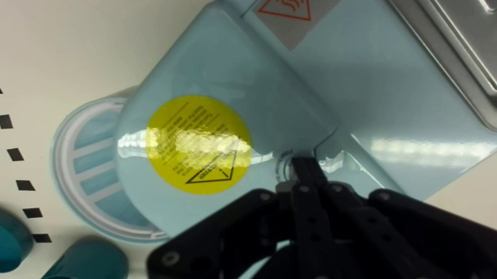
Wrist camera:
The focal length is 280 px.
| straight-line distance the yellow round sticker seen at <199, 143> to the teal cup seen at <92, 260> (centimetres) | 38.8 |
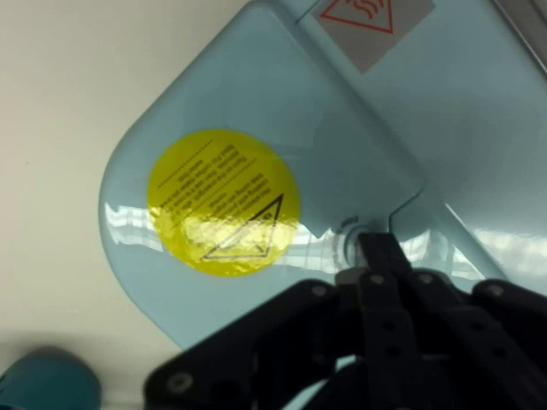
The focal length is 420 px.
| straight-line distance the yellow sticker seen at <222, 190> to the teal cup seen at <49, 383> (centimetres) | 39.0 |
